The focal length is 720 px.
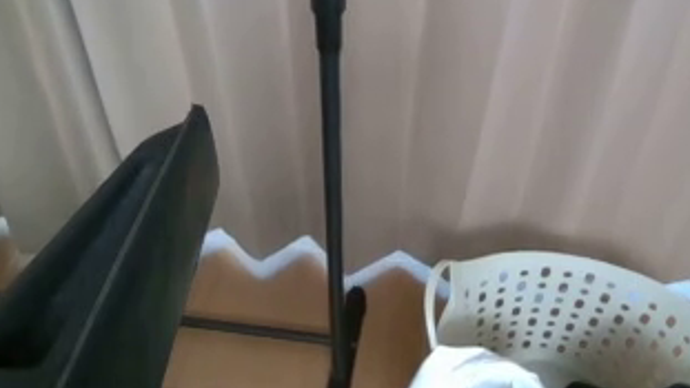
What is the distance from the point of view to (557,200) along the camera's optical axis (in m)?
1.260

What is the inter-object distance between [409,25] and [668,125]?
0.440m

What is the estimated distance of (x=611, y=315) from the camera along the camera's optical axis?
1.202m

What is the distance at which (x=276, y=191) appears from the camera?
1.381 metres

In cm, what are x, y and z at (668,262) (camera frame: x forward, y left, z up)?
(136.6, -63.9, -13.6)

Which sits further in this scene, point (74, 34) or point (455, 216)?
point (455, 216)

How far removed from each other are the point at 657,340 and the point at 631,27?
1.724 ft

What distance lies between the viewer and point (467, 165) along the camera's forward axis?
1.229 m

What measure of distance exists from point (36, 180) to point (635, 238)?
1118mm

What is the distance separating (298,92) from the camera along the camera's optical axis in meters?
1.217

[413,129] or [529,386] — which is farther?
[413,129]

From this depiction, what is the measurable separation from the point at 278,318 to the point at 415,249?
1.011 feet

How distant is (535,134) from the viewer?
119.0cm

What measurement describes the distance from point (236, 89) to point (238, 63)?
50 mm

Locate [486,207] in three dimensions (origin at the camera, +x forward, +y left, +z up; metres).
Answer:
(1.324, -0.266, -0.025)

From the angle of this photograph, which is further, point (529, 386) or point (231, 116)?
point (231, 116)

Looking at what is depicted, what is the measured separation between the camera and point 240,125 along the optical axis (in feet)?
3.988

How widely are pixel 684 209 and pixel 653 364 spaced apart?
0.936 ft

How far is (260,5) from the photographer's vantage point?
107.6 centimetres

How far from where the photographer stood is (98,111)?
121.7 centimetres

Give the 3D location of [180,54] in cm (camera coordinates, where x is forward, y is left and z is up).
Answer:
(115.4, 25.0, 21.8)
